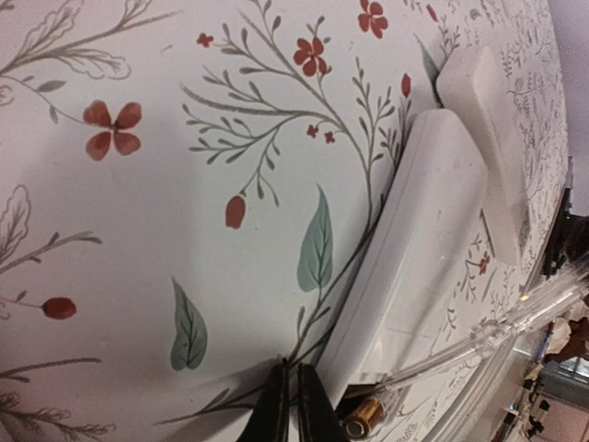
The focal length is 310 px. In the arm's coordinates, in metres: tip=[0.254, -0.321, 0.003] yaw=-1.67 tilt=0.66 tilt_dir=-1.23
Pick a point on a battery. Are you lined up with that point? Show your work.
Battery: pixel (362, 416)
Where the gripper would land, going straight down: (287, 371)
Gap right in the image ~ 0.021 m
Gap up in the image ~ -0.023 m
Image right, in the arm's axes = (cos(yaw), sin(yaw)) = (cos(-1.67), sin(-1.67)) = (-0.099, -0.995)
Image up, in the arm's axes = (-sin(yaw), cos(yaw)) = (0.995, -0.099)
Move = gap right * image right + gap up * image up = 0.021 * (-0.099, -0.995) + (-0.023) * (0.995, -0.099) = (-0.025, -0.019) m
New position = tip + move = (0.254, -0.321) + (-0.025, -0.019) = (0.229, -0.340) m
Length of the move = sqrt((-0.025)**2 + (-0.019)**2) = 0.031 m
Lined up (within 0.02 m)? 0.031 >= 0.02, so no
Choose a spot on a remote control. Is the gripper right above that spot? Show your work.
Remote control: pixel (414, 249)
Where the gripper would land, going straight down: (287, 371)
Gap right in the image ~ 0.036 m
Gap up in the image ~ 0.041 m
Image right, in the arm's axes = (cos(yaw), sin(yaw)) = (cos(-1.67), sin(-1.67)) = (-0.099, -0.995)
Image up, in the arm's axes = (-sin(yaw), cos(yaw)) = (0.995, -0.099)
Move = gap right * image right + gap up * image up = 0.036 * (-0.099, -0.995) + 0.041 * (0.995, -0.099) = (0.037, -0.040) m
New position = tip + move = (0.254, -0.321) + (0.037, -0.040) = (0.291, -0.361) m
Length of the move = sqrt(0.037**2 + (-0.040)**2) = 0.054 m
Lined up (within 0.02 m)? 0.054 >= 0.02, so no
